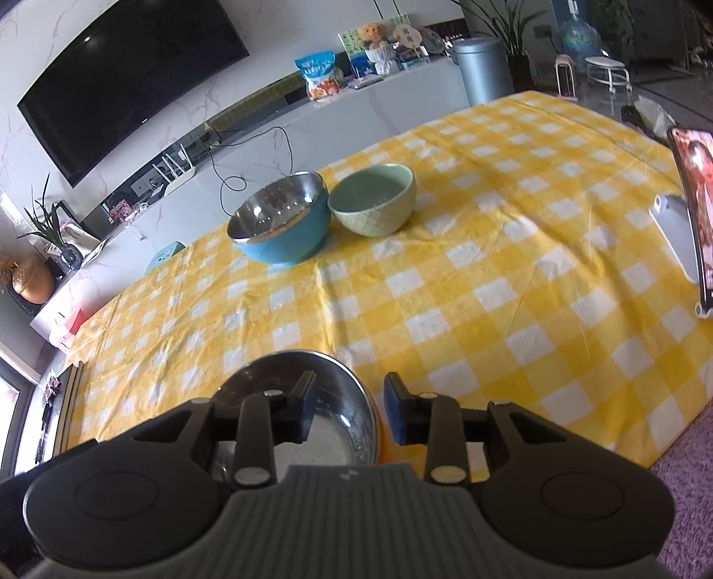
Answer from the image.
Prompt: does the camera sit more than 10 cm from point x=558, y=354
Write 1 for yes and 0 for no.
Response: 1

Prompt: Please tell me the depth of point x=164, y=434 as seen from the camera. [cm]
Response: 6.9 cm

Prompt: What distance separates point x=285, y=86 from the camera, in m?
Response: 1.378 m

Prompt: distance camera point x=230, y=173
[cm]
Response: 134.8 cm

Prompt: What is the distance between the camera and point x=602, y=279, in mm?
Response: 209 mm

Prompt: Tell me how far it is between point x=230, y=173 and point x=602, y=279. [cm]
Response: 146.4 cm

